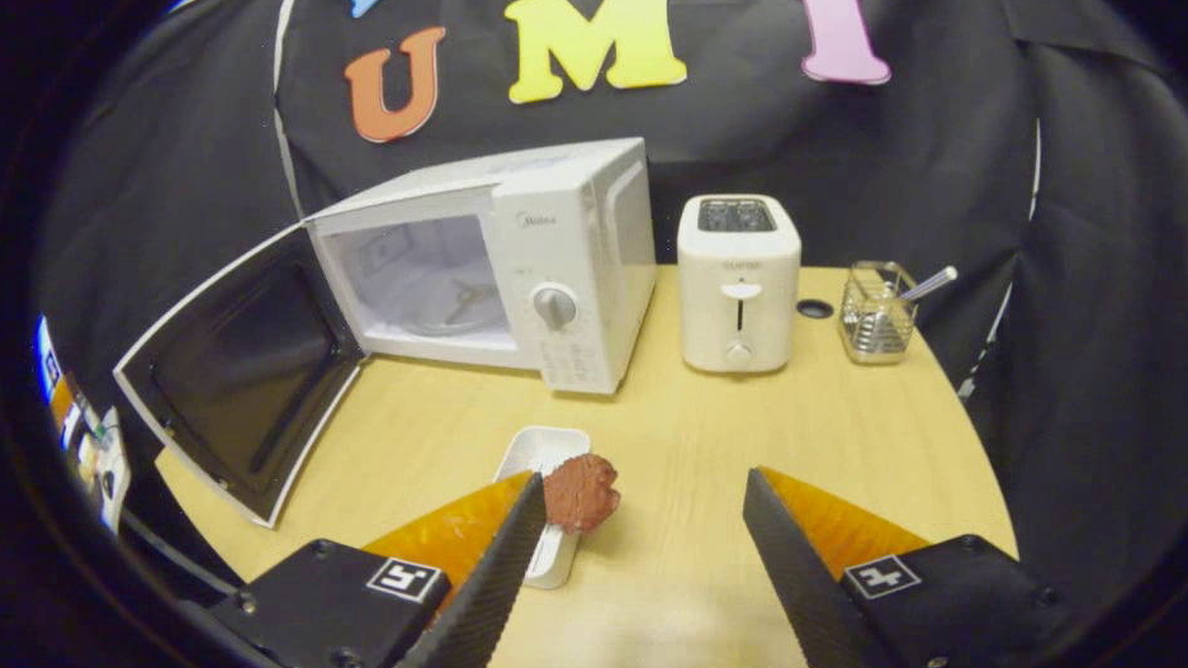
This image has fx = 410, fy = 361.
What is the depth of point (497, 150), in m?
0.73
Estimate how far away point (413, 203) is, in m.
0.35
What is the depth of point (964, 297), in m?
0.68
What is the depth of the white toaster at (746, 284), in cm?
42.4
